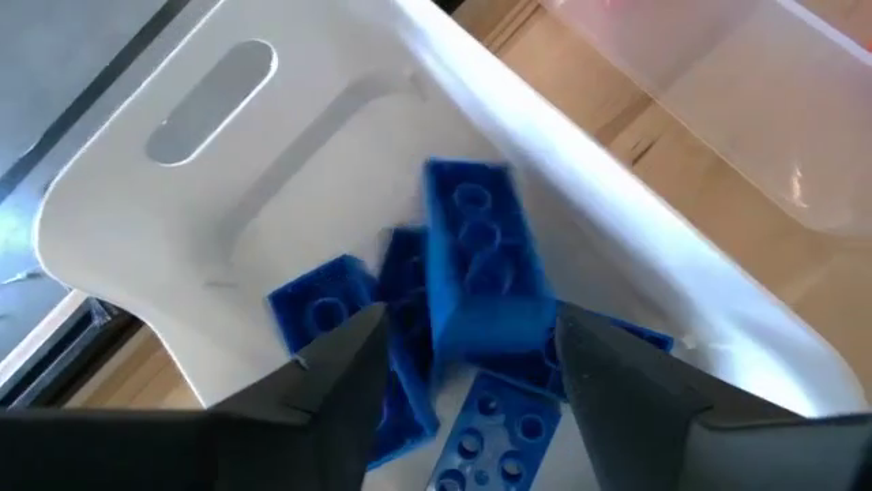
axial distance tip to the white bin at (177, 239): 0.070 metres
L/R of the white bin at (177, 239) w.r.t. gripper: left
